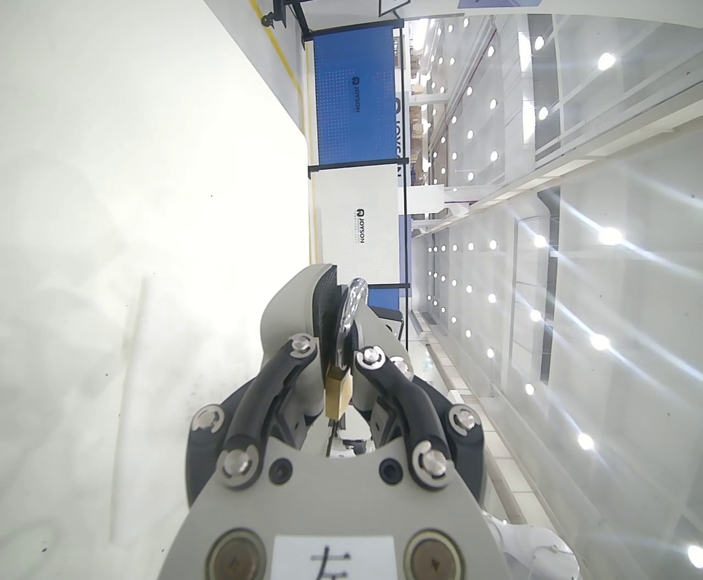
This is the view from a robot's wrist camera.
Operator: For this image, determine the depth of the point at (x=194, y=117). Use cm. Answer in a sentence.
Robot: From the lens, the point at (x=194, y=117) is about 25.0 cm away.
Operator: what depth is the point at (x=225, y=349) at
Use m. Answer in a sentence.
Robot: Seen from the camera, the point at (x=225, y=349) lies at a depth of 0.313 m.
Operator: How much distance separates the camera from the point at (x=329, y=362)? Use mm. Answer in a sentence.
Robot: The depth of the point at (x=329, y=362) is 120 mm.
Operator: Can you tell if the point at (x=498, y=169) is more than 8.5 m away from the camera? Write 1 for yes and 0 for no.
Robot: 0
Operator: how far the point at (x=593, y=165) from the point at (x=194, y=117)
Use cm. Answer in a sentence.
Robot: The point at (x=593, y=165) and the point at (x=194, y=117) sit about 482.4 cm from each other.
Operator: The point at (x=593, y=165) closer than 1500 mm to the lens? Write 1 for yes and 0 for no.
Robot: 0
